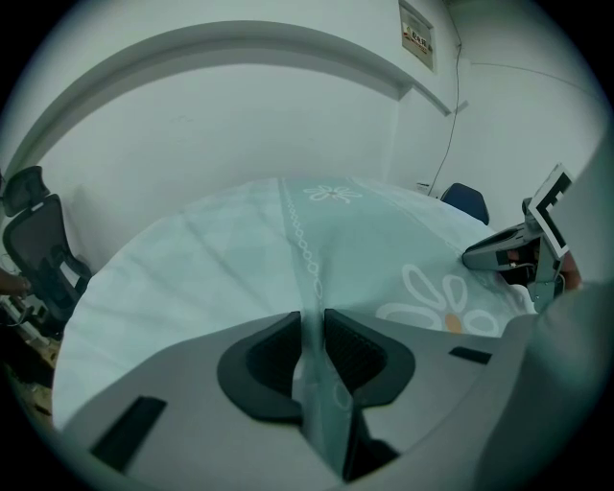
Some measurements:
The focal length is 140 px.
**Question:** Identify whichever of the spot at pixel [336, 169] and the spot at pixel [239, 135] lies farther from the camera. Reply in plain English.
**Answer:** I think the spot at pixel [336, 169].

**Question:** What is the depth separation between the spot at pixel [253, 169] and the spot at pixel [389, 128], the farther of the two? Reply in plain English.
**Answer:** Roughly 11.7 centimetres.

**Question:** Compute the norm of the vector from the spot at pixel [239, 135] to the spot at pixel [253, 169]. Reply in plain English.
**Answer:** About 18.7 centimetres, straight-line.

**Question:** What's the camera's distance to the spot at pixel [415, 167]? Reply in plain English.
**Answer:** 98.7 centimetres or so.

